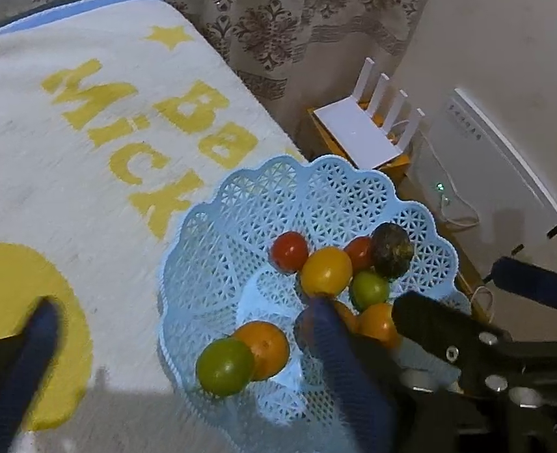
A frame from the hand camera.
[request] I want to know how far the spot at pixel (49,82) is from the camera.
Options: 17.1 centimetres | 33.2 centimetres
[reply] 33.2 centimetres
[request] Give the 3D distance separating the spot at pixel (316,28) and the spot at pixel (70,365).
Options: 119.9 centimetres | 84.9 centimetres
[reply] 84.9 centimetres
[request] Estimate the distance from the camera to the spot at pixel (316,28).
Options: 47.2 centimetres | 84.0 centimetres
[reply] 84.0 centimetres
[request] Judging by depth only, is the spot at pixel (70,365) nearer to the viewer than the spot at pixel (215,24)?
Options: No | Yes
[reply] Yes
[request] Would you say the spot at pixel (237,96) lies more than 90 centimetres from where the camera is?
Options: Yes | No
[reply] No
